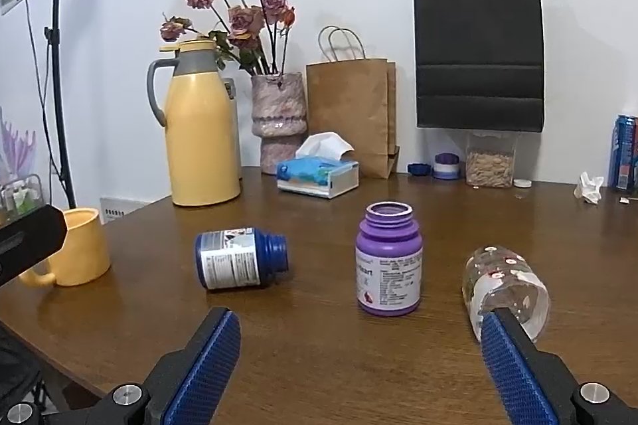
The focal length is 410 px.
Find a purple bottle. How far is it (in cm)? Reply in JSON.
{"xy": [387, 242], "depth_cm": 36.0}
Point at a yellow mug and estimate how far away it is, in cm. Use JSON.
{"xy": [81, 259], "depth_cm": 41.9}
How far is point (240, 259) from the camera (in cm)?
40.3
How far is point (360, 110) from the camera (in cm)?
89.0
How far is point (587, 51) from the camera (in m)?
0.74
